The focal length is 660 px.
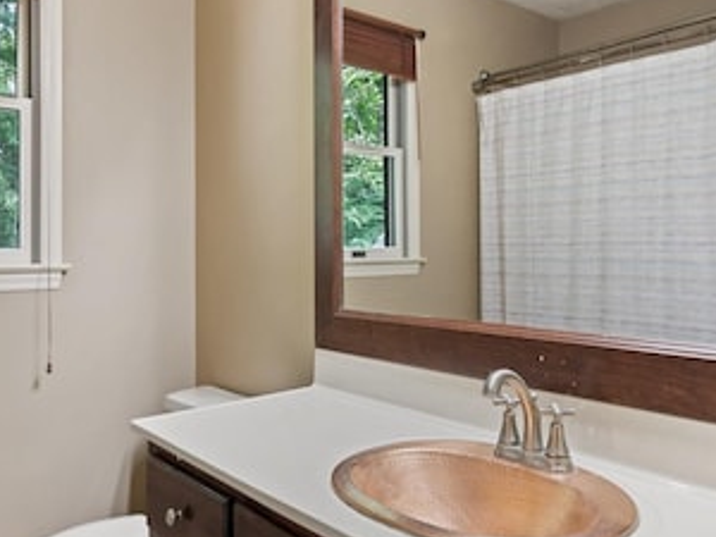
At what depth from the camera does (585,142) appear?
49.4 inches

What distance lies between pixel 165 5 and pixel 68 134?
2.03ft

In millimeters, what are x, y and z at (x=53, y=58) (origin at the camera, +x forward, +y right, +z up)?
(2097, -999, 694)

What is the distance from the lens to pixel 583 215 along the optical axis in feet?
4.18

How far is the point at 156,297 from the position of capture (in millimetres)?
2401

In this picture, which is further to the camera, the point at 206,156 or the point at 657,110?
the point at 206,156

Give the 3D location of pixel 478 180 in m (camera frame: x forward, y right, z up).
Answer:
(1.44, 0.27, 0.20)

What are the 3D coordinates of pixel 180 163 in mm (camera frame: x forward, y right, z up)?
(2425, -666, 400)

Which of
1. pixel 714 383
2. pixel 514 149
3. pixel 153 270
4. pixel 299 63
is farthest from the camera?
pixel 153 270

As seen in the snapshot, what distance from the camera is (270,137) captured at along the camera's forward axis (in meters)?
2.06

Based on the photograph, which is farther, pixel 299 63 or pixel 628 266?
pixel 299 63

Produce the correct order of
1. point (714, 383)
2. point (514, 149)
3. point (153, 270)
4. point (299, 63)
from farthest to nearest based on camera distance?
point (153, 270), point (299, 63), point (514, 149), point (714, 383)

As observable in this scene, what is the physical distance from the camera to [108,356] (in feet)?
7.53

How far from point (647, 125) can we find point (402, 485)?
0.78m

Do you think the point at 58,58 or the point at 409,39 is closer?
the point at 409,39

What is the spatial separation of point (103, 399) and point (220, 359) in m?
0.41

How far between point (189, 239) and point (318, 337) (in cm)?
87

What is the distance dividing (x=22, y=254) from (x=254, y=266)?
75 centimetres

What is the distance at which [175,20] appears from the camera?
2.38 metres

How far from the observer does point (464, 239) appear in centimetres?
147

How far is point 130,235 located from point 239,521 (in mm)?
1415

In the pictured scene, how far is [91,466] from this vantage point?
7.47 ft

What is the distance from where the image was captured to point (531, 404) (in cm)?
114
